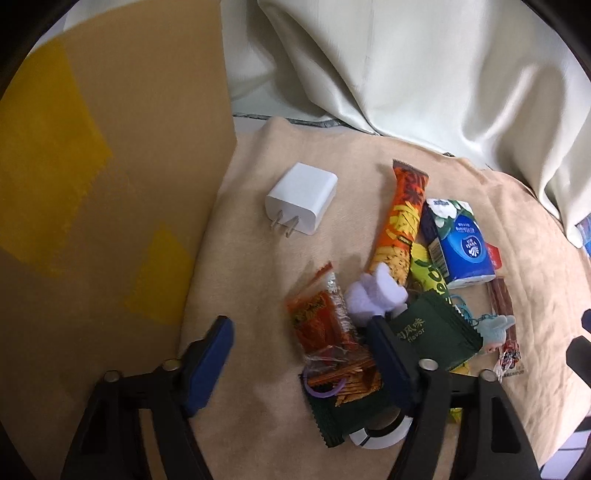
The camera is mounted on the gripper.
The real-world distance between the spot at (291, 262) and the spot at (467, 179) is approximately 223 mm.
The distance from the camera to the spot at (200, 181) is 133 mm.
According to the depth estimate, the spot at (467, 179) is 195 mm from the camera.
